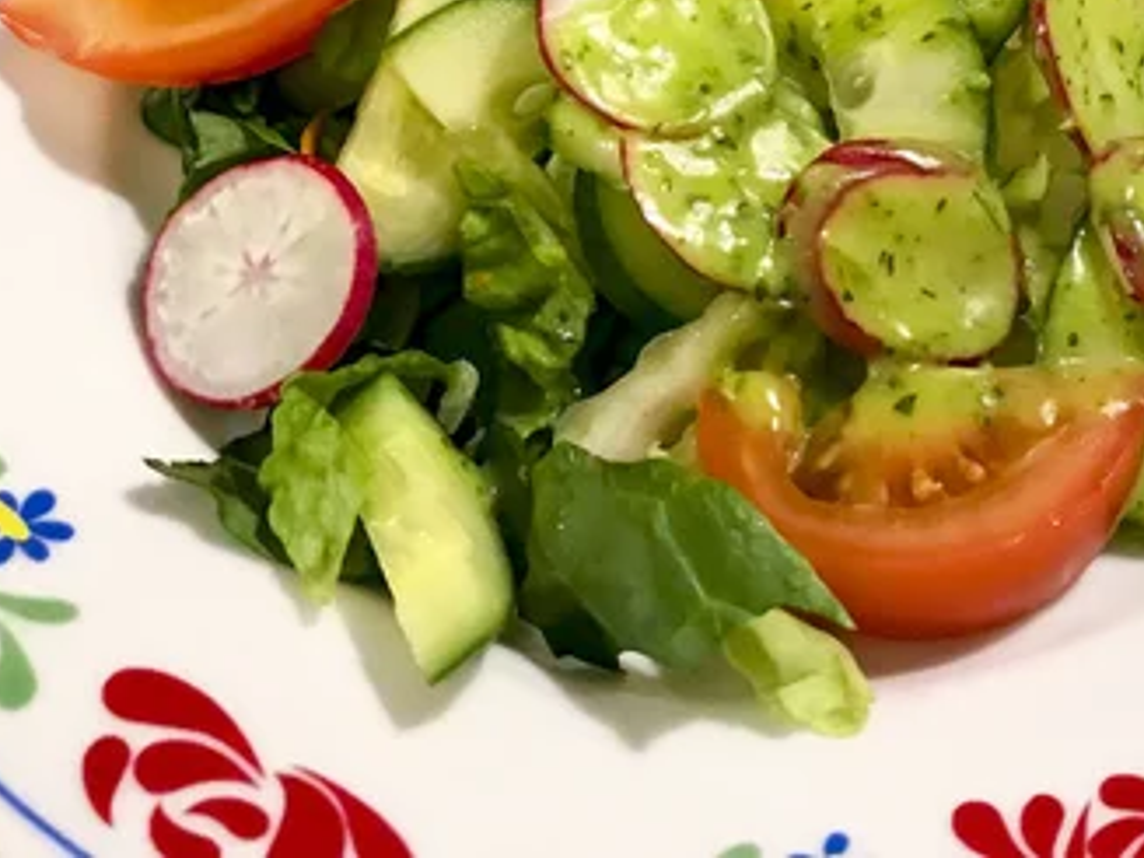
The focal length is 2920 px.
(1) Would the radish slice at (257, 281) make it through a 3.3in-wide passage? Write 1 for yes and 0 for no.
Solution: 1
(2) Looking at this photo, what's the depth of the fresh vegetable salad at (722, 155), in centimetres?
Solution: 38.3cm
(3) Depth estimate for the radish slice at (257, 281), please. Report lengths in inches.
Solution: 14.6in
